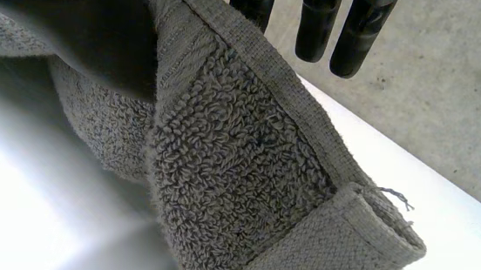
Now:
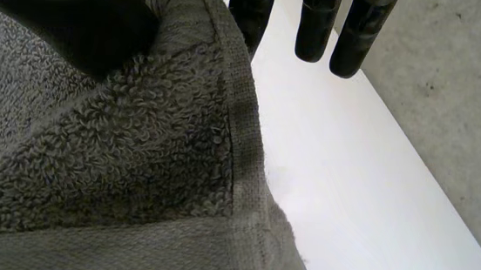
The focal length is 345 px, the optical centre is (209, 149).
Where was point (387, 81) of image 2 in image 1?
[341, 88]
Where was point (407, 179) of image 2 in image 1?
[400, 170]
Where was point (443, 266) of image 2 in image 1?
[474, 242]
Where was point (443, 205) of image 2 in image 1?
[442, 183]
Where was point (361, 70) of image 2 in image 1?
[313, 86]
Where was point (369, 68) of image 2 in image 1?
[320, 81]
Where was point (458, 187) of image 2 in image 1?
[447, 162]
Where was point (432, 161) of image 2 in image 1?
[413, 146]
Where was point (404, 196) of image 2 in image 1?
[406, 187]
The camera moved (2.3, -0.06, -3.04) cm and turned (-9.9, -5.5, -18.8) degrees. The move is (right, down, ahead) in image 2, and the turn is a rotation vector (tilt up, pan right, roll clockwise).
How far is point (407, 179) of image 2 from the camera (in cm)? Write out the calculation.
Same point in image 1: (400, 170)
Lens distortion: small
Corrected for the turn = (400, 170) rotated by (9.9, 5.5, 18.8) degrees = (434, 180)
Disparity in x = 434 − 407 = 27 px
Pixels from centre = 434 − 209 = 225 px
Depth = (focal length × move right − pixels from centre × move ahead) ÷ disparity = (345 × 2.3 − 225 × (-3.04)) ÷ 27 = (793.5 − (-684)) ÷ 27 = 1477.5 ÷ 27 = 54.7 cm
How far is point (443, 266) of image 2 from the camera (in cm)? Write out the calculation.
Same point in image 1: (474, 242)
Lens distortion: small
Corrected for the turn = (474, 242) rotated by (9.9, 5.5, 18.8) degrees = (477, 272)
Disparity in x = 477 − 443 = 34 px
Pixels from centre = 477 − 209 = 268 px
Depth = (focal length × move right − pixels from centre × move ahead) ÷ disparity = (345 × 2.3 − 268 × (-3.04)) ÷ 34 = (793.5 − (-814.72)) ÷ 34 = 1608.22 ÷ 34 = 47.3 cm
